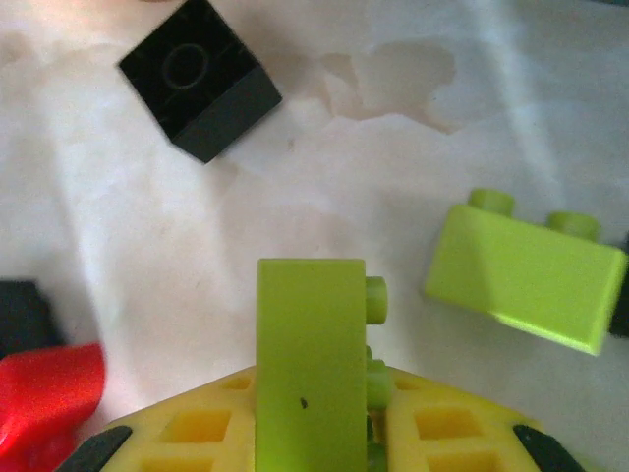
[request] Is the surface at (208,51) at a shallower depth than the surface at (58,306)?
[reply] Yes.
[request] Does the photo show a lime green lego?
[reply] Yes.
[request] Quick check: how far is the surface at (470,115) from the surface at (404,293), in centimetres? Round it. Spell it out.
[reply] Five centimetres.
